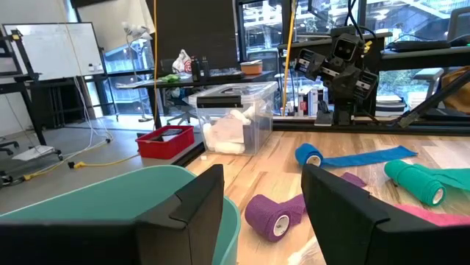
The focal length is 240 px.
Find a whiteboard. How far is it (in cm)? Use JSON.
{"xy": [51, 48], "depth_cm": 419.5}
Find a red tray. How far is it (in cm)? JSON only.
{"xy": [162, 150], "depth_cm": 281.0}
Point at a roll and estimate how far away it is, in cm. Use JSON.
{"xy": [418, 182], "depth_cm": 37.9}
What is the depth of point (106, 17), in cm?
450.0
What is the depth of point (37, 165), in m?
2.791
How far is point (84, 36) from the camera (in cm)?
454.7
